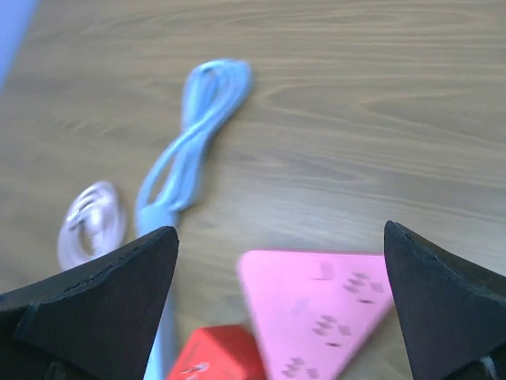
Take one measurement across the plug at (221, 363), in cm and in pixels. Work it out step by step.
Physical size ≈ 7.2 cm
Opposite edges: (175, 363), (262, 363)
Apparent size = 262 − 175 = 87 px
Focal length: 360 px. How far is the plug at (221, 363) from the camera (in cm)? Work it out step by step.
Depth = focal length × physical size ÷ apparent size = 360 × 7.2 ÷ 87 = 29.8 cm
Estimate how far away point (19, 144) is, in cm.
55.7
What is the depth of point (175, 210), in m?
0.387
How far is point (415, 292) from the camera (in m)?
0.109
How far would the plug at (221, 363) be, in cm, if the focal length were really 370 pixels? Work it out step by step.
Depth = focal length × physical size ÷ apparent size = 370 × 7.2 ÷ 87 = 30.6 cm
